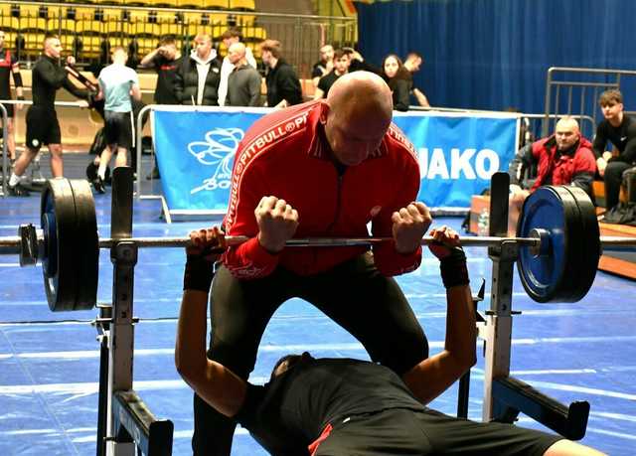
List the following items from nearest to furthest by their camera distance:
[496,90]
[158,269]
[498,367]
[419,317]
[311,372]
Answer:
[311,372], [498,367], [419,317], [158,269], [496,90]

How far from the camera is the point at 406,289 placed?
6973 millimetres

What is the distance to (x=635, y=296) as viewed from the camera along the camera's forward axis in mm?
7102

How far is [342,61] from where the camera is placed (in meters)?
11.2

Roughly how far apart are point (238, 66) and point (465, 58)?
5.88m

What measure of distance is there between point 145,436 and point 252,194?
2.58ft

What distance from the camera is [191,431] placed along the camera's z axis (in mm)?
4211

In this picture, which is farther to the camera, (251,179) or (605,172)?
(605,172)

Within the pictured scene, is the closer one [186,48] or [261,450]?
[261,450]

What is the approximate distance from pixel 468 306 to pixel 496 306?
40 cm

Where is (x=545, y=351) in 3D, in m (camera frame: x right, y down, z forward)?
(1.20, 0.65, 5.59)

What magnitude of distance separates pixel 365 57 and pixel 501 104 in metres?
4.76

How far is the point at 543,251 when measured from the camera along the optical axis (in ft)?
11.5

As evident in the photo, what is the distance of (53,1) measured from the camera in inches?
657

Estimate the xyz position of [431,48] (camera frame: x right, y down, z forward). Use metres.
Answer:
(1.80, -2.85, 16.80)

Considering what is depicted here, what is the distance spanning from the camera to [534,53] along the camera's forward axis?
13.9 meters

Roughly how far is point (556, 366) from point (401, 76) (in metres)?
6.33

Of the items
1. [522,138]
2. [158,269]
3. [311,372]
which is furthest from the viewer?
[522,138]

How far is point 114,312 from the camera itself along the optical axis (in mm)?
3078

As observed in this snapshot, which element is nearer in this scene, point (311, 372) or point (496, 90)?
point (311, 372)

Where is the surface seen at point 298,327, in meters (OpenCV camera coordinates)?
(-0.11, 0.56, 5.93)

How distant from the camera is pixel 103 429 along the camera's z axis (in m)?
3.16

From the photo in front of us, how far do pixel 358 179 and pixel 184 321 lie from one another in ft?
2.28
